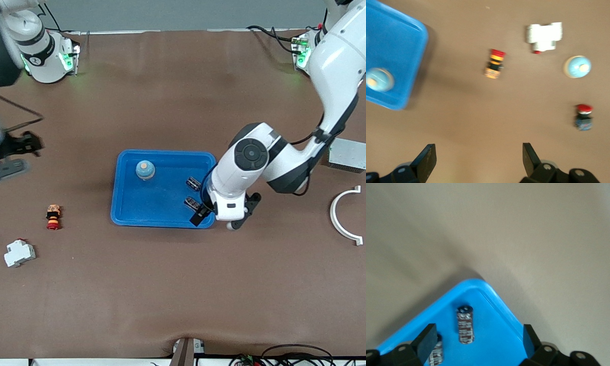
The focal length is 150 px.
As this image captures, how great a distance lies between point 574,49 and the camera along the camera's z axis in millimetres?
419

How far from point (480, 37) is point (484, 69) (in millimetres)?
88

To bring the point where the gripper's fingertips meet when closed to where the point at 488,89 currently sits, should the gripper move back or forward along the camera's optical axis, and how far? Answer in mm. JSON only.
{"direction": "forward", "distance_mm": 284}

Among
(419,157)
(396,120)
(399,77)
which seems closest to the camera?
(419,157)

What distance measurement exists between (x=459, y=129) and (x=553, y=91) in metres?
0.324

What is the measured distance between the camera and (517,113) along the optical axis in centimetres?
47.1

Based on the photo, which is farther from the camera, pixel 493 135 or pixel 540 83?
pixel 493 135

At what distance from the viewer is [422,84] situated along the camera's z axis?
44.1 centimetres

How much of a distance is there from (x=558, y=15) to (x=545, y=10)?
0.037m

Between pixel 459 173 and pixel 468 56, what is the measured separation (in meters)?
0.420

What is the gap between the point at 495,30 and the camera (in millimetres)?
402

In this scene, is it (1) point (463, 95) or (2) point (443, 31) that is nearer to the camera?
(2) point (443, 31)

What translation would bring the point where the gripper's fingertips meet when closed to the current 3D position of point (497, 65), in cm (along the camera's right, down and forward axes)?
(3.4, -13.2, 23.7)

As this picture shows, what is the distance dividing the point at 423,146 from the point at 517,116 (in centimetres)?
33.4

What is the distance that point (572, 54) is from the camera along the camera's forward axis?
42.3 centimetres

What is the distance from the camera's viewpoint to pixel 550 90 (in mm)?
451

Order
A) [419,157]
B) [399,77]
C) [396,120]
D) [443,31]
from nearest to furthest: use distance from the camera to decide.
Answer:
[419,157]
[443,31]
[399,77]
[396,120]

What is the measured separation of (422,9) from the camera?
0.385 metres

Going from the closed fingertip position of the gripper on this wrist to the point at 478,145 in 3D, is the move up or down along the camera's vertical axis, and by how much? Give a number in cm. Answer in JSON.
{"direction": "down", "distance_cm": 12.1}

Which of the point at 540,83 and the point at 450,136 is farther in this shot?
the point at 450,136

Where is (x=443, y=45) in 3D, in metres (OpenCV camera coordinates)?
(-0.128, -0.131, 0.411)

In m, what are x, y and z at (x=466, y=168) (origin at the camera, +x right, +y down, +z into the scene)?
(-0.081, 0.277, 0.530)

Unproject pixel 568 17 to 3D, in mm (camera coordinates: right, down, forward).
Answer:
(214, -202, 395)

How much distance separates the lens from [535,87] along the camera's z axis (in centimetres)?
44.8

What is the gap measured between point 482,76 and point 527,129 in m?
0.228

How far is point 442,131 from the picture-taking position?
0.486 meters

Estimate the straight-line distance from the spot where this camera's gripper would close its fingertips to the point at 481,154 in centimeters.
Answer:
38.4
